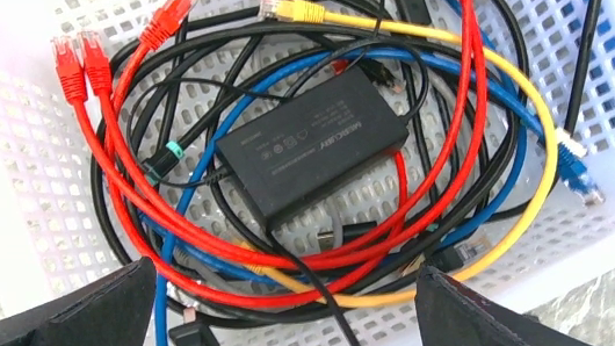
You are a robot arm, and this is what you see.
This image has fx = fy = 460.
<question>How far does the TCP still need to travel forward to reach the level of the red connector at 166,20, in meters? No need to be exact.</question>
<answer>around 0.17 meters</answer>
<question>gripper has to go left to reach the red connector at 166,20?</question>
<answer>yes</answer>
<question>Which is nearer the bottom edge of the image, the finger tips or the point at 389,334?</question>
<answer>the point at 389,334</answer>
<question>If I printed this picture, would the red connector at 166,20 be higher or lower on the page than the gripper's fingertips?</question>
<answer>higher</answer>
